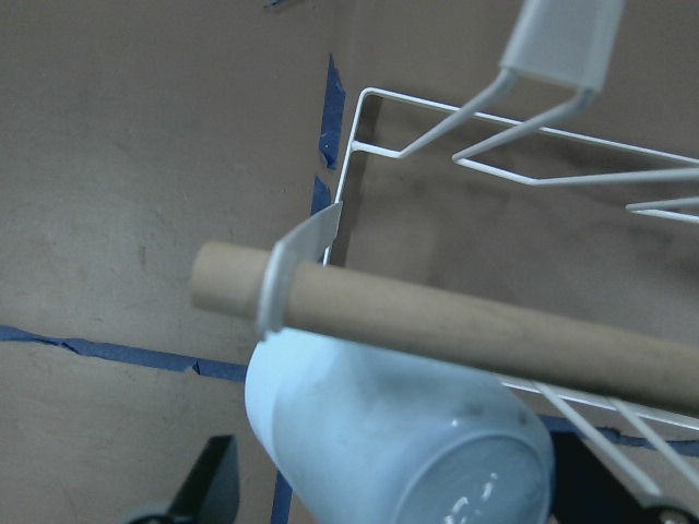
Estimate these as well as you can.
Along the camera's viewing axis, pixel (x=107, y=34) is 0.257m out.
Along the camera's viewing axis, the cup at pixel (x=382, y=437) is 0.124m out.
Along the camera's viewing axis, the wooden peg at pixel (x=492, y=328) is 0.089m out.
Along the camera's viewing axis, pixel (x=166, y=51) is 0.257m out.
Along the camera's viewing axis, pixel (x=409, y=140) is 0.255m out.
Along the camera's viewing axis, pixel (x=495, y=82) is 0.240m out.
